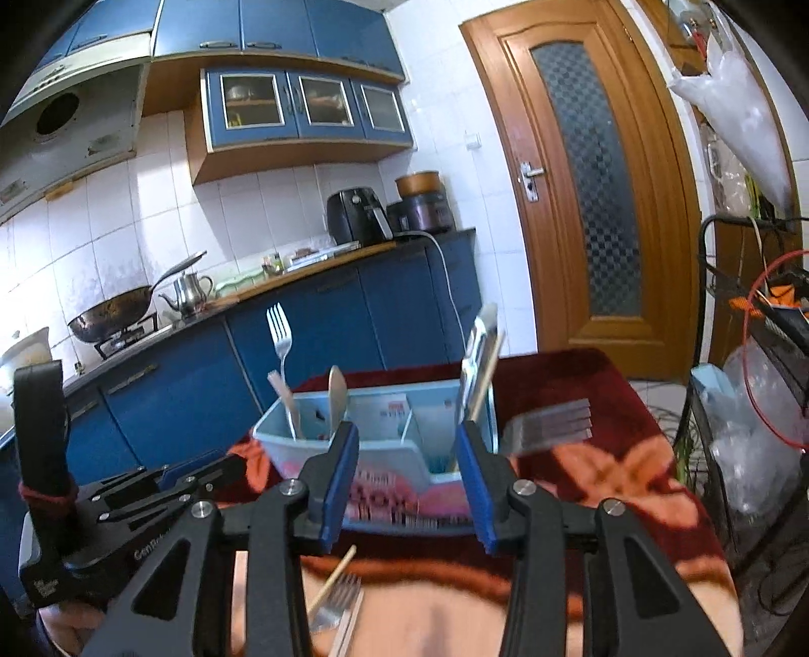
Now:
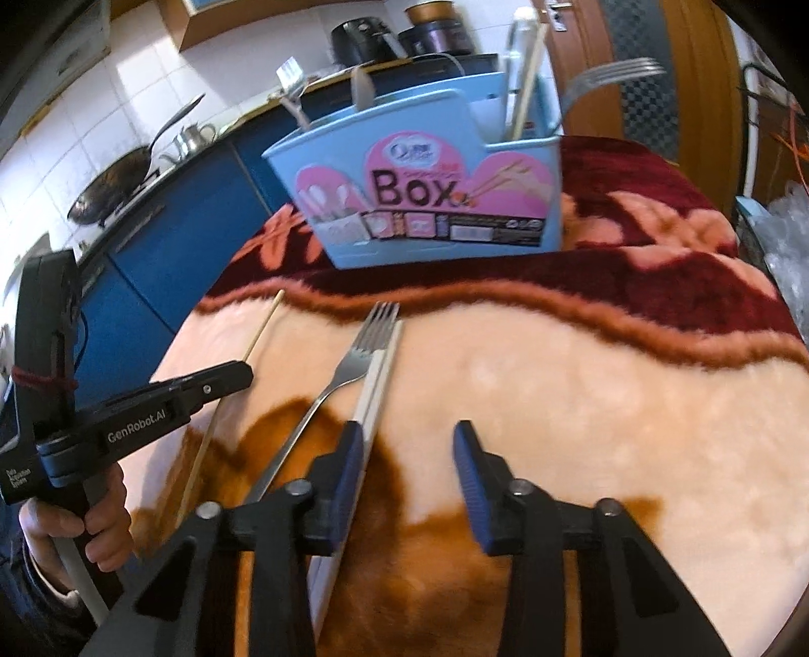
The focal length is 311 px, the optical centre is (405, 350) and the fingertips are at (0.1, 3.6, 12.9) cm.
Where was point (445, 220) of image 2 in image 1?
[400, 516]
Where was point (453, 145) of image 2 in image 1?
[406, 478]
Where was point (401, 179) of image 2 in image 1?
[365, 490]
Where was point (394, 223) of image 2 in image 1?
[360, 511]
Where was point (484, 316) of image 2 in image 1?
[425, 594]
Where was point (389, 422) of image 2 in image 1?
out of view
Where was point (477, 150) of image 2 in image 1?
[424, 483]
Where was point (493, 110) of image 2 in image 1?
[448, 419]
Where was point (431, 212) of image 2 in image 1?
[389, 511]
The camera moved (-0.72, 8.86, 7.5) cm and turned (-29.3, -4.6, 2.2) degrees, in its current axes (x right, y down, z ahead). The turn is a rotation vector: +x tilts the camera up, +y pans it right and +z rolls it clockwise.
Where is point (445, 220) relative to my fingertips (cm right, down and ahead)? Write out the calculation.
Same point in image 1: (400, 516)
Lens distortion: too large to triangulate
Estimated depth ≈ 18.4 cm
Right of the camera ≈ 2.5 cm
Down from the camera ≈ -8.3 cm
From the fingertips = (right, down, depth) - fingertips = (2.5, -8.3, 18.4) - (0.1, 3.6, 12.9) = (2.4, -11.9, 5.5) cm
Between the fingers? no
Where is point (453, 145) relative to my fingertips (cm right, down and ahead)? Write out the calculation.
Same point in image 1: (406, 478)
Lens distortion: too large to triangulate
Estimated depth ≈ 13.9 cm
Right of the camera ≈ 2.6 cm
Down from the camera ≈ -11.0 cm
From the fingertips = (right, down, depth) - fingertips = (2.6, -11.0, 13.9) - (0.1, 3.6, 12.9) = (2.5, -14.6, 1.0) cm
Between the fingers? no
